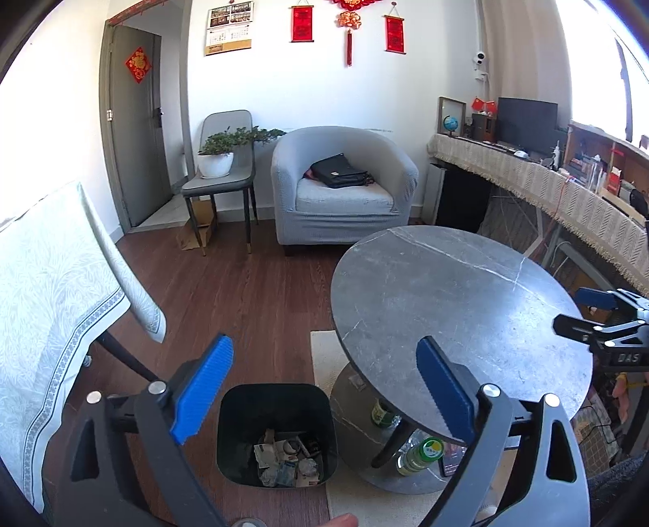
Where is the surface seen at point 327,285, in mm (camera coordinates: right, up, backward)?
(27, -78, -1175)

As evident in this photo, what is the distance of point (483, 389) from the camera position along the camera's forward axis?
0.218 feet

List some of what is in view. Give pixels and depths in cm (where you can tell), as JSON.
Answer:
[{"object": "black trash bin", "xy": [277, 409], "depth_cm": 51.9}, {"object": "green cloth", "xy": [53, 292]}, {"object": "round grey marble table", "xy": [458, 300], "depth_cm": 32.4}, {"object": "grey armchair", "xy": [340, 187], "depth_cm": 126.1}, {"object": "long desk", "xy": [548, 183]}]

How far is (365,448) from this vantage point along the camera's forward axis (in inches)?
18.28

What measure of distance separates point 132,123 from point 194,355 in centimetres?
219.6

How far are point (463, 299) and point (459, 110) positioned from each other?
1809 millimetres

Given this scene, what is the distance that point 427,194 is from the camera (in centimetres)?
166.8

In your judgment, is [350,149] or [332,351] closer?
[332,351]

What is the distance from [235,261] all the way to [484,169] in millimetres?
1483

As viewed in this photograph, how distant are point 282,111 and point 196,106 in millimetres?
608

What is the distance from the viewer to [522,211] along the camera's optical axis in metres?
1.217

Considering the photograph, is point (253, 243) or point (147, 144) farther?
point (147, 144)

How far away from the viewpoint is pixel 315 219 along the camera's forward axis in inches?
46.18

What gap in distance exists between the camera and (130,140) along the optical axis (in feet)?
5.022

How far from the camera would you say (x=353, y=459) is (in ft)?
1.472

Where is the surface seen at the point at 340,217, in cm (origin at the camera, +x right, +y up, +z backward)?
(8.5, 24.4, -117.1)

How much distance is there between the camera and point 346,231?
1.217 metres

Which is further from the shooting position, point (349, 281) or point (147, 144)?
point (147, 144)
